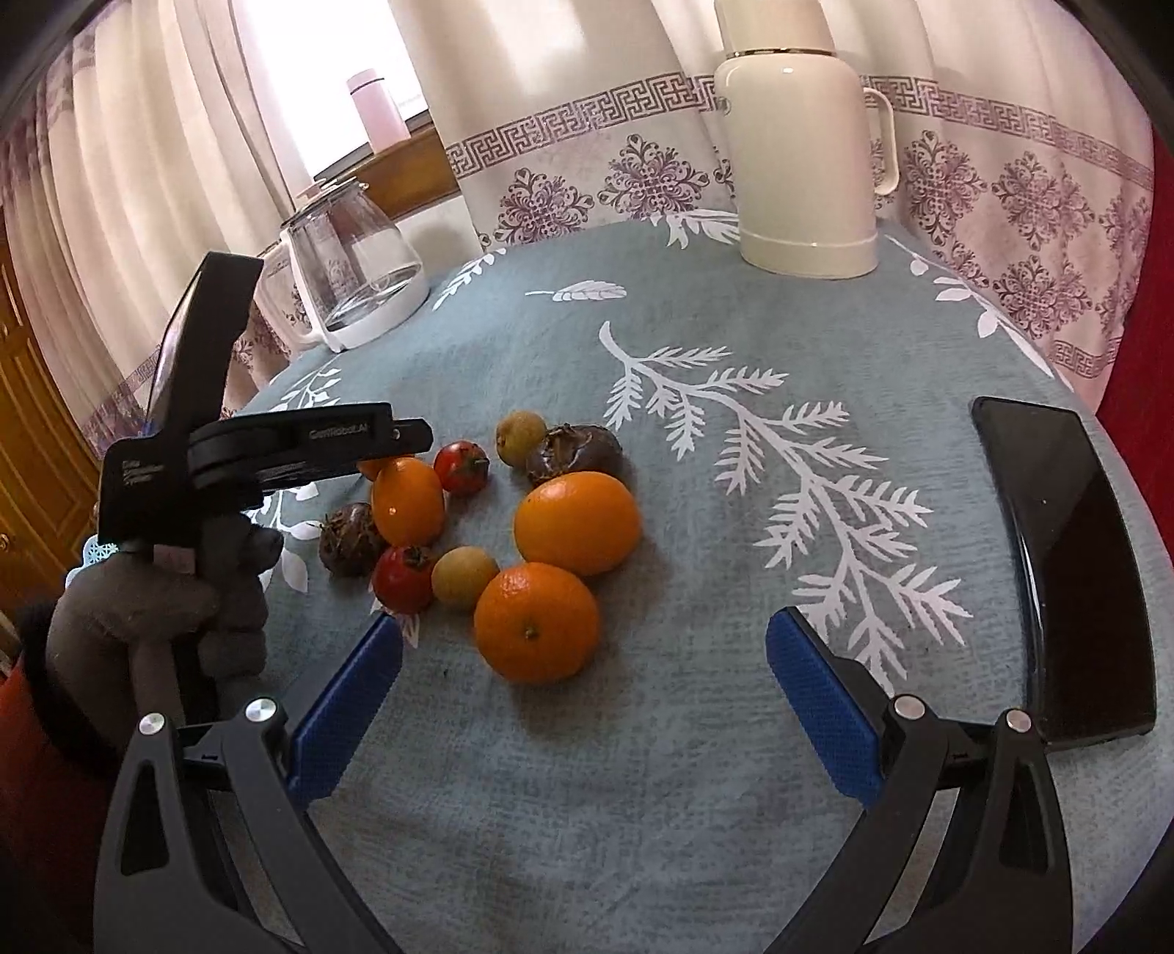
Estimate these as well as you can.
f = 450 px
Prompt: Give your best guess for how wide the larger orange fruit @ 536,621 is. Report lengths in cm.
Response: Around 3.8 centimetres.

